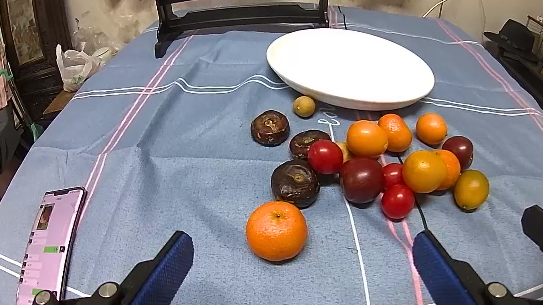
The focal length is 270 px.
- Planning a pinch grasp on the orange at (x=275, y=229): how wide is it? Round it.
- about 4 cm
- Of the orange at (x=275, y=229) and the plastic bag at (x=84, y=62), which one is farther from the camera?
- the plastic bag
- Give me the range from the camera to the white plate. Round it.
- about 41 cm
